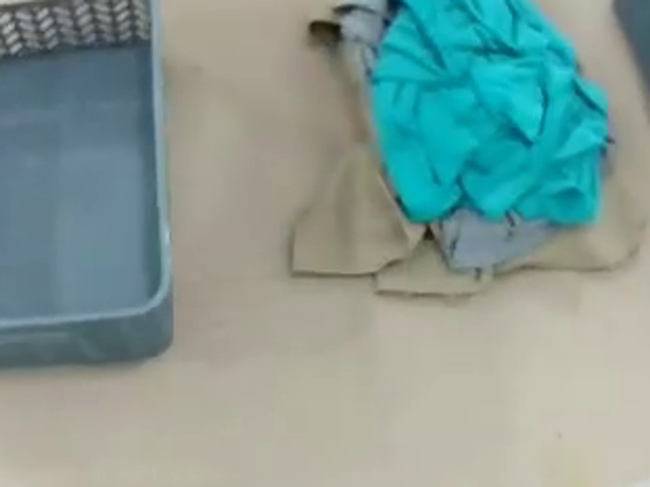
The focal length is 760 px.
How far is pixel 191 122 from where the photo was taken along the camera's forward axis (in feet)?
2.02

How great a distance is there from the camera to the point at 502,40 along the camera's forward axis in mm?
552

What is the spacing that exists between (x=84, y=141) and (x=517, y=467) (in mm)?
424

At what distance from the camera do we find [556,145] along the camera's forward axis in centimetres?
54.9

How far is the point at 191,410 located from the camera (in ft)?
1.72

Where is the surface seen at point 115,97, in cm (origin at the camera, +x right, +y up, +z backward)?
(-17.3, 12.5, -61.3)

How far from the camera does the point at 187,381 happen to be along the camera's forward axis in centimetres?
53.2

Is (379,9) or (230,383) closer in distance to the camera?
(230,383)

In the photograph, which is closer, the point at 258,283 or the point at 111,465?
the point at 111,465

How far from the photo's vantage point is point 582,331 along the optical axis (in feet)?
1.89

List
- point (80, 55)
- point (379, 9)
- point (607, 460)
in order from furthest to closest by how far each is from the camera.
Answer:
point (80, 55) > point (379, 9) > point (607, 460)

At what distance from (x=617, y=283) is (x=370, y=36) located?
27.9 cm

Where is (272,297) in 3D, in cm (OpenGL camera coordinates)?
(-3.9, -4.0, -56.3)

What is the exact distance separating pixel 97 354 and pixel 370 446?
0.669 ft

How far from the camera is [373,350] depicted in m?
0.55

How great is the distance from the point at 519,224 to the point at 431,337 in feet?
0.35

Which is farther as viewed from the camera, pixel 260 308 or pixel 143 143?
pixel 143 143

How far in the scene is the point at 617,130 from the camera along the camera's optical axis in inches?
25.62

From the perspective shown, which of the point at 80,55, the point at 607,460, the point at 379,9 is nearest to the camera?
the point at 607,460

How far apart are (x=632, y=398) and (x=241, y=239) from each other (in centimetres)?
33.2

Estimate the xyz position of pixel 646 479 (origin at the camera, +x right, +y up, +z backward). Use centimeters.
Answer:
(25.5, -17.7, -53.5)

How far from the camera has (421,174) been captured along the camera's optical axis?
55.0 cm

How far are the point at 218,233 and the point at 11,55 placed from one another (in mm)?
252
